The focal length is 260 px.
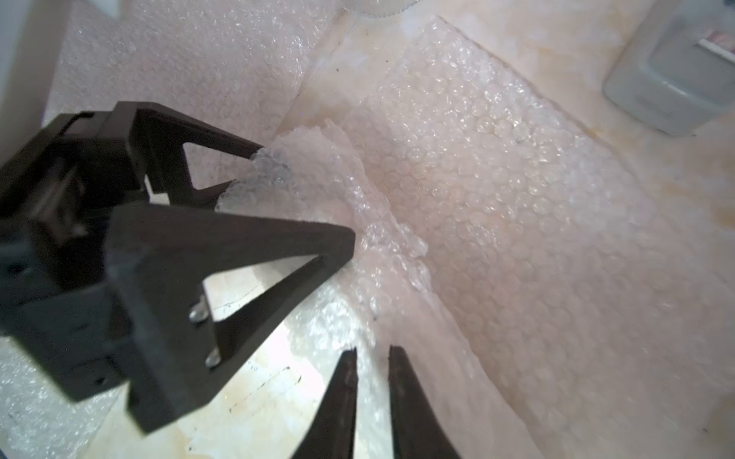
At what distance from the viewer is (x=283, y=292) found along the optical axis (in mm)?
108

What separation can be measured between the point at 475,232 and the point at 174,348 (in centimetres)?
15.7

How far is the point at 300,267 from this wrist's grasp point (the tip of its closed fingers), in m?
0.06

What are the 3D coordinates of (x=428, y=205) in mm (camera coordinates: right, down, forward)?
(40, -13, 170)

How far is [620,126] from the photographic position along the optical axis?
0.16 metres

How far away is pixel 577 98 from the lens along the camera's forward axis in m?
0.16

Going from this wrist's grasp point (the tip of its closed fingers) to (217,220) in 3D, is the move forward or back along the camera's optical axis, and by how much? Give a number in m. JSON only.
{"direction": "back", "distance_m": 0.018}

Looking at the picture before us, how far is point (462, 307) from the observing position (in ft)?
0.53

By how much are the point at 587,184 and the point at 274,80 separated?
0.745 ft

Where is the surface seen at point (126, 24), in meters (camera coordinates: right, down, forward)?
(-0.219, -0.169, 0.231)

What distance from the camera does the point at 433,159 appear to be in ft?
0.57

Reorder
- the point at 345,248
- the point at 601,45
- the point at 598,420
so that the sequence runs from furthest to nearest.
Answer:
1. the point at 601,45
2. the point at 598,420
3. the point at 345,248

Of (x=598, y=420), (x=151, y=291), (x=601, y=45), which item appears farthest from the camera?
(x=601, y=45)

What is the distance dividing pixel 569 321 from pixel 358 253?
13.2 cm

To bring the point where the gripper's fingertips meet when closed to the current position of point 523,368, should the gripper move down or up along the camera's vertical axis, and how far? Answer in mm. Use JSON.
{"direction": "down", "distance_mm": 28}

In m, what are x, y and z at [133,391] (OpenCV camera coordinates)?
(-0.071, 0.047, 0.077)

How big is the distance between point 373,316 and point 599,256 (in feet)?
0.47

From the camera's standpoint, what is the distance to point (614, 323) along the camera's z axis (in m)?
0.15

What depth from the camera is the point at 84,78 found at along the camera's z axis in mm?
232

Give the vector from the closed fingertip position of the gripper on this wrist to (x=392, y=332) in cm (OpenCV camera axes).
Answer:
(1.0, -0.8, 1.5)

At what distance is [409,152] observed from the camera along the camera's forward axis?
0.586ft

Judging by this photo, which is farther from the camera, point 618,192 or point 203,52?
point 203,52

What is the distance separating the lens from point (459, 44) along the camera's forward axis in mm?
180

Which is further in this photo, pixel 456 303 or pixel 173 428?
pixel 173 428

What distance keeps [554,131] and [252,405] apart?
263mm

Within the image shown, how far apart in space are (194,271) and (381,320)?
7.3cm

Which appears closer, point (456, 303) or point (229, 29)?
point (456, 303)
